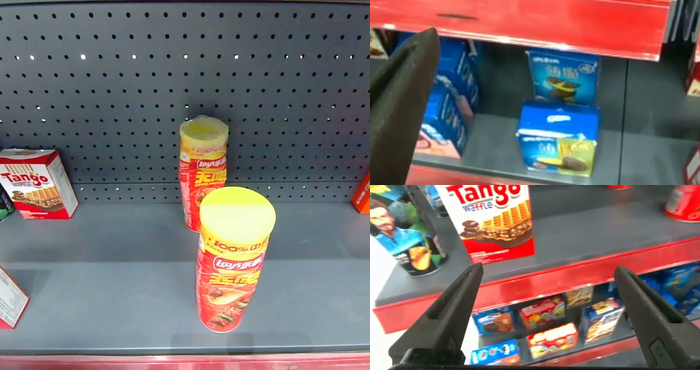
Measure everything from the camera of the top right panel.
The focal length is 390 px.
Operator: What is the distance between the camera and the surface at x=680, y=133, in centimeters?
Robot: Its depth is about 58.1 cm.
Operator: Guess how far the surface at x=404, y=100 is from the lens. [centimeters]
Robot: It's 9.9 cm away.
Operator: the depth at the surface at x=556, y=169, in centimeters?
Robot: Roughly 55.7 cm.
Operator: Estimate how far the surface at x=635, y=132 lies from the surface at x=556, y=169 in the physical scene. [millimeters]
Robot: Roughly 132 mm in a straight line.
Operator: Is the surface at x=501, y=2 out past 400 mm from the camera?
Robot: No
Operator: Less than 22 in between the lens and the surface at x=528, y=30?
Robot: Yes
